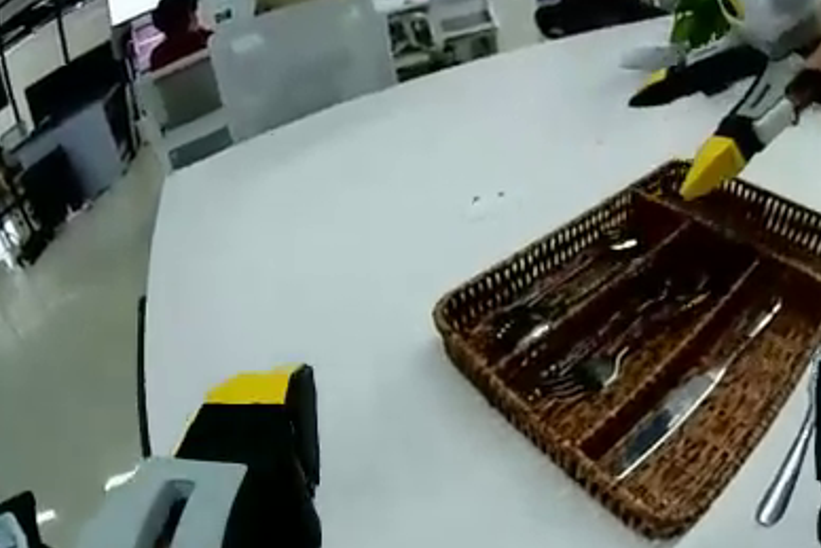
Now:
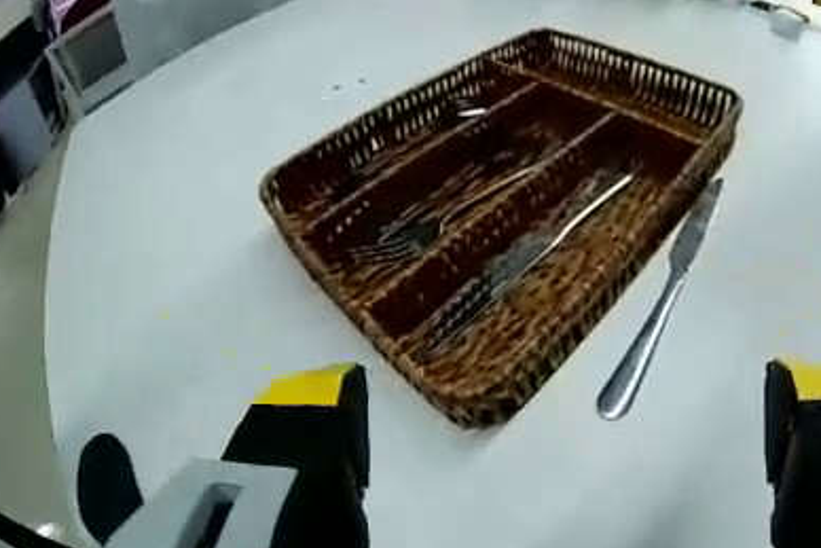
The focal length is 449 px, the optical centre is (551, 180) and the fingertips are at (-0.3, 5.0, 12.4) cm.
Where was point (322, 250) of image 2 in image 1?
[515, 387]
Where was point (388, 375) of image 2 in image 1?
[580, 495]
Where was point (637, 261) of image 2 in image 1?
[786, 392]
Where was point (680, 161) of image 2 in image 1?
out of view
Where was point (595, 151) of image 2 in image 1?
[744, 291]
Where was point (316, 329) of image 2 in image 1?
[501, 453]
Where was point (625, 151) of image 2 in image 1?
[767, 289]
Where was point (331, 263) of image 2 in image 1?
[525, 399]
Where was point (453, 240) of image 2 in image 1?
[629, 376]
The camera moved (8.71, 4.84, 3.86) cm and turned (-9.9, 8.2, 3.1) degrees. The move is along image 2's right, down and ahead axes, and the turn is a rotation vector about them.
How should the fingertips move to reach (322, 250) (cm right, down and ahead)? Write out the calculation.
In image 1: (515, 387)
Lens distortion: too large to triangulate
Depth by eye: about 27.8 cm
Right of the camera: about -15.8 cm
Down from the camera: about 4.8 cm
From the fingertips = (right, down, depth) - fingertips = (-15.8, 4.8, 27.8) - (-0.3, 5.0, 12.4) = (-15.5, -0.2, 15.4) cm
Between the fingers? no
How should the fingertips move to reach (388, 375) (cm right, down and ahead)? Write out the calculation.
In image 1: (580, 495)
Lens distortion: too large to triangulate
Depth by eye: about 23.5 cm
Right of the camera: about -9.6 cm
Down from the camera: about 11.5 cm
From the fingertips = (right, down, depth) - fingertips = (-9.6, 11.5, 23.5) - (-0.3, 5.0, 12.4) = (-9.3, 6.5, 11.1) cm
Between the fingers? no
